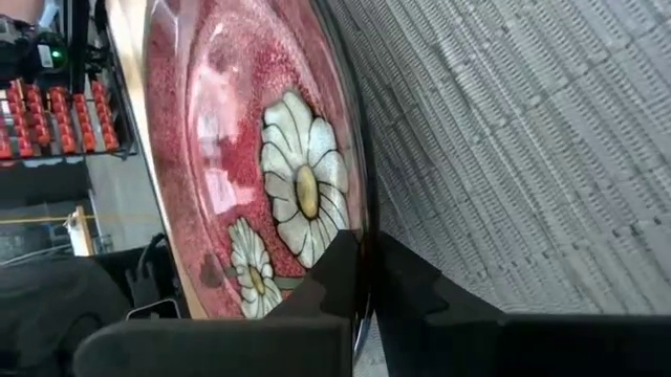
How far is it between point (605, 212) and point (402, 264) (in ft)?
0.143

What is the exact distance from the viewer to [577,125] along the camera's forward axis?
71 mm

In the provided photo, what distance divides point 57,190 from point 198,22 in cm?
410.2

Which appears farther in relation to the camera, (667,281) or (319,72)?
(319,72)

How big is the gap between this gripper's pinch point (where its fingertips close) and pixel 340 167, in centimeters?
3.1

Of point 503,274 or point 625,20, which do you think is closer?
point 625,20

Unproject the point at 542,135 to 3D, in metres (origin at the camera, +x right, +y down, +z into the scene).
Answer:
(0.047, -0.012, 0.076)

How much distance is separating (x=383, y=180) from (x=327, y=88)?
0.124 feet

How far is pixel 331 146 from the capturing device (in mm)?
124

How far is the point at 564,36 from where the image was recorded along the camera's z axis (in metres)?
0.071

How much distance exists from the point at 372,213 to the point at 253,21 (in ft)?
0.347

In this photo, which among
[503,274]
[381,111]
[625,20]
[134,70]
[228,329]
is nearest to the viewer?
[228,329]

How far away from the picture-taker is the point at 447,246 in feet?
0.324

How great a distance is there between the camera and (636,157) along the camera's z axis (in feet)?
0.213

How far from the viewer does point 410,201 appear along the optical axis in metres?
0.107

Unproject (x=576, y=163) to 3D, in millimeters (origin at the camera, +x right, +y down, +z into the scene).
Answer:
(52, -6, 72)

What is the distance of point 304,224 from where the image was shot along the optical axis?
0.145m

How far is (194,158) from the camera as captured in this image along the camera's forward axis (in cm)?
20.2

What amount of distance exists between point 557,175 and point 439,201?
0.102 feet

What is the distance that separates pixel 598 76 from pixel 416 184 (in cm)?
5.1

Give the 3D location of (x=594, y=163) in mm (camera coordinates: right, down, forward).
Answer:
(54, -5, 70)

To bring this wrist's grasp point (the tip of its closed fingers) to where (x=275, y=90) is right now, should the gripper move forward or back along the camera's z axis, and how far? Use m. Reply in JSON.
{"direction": "forward", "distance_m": 0.035}

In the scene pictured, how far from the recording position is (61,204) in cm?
330.2

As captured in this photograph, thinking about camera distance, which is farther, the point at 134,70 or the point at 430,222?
the point at 134,70

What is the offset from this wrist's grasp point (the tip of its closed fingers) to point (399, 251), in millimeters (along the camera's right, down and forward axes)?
(6, -3, -23)

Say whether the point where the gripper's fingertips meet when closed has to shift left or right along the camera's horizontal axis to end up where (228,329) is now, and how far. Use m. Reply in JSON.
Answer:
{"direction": "left", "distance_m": 0.021}

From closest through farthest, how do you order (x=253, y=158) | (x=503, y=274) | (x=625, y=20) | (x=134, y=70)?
(x=625, y=20) < (x=503, y=274) < (x=253, y=158) < (x=134, y=70)
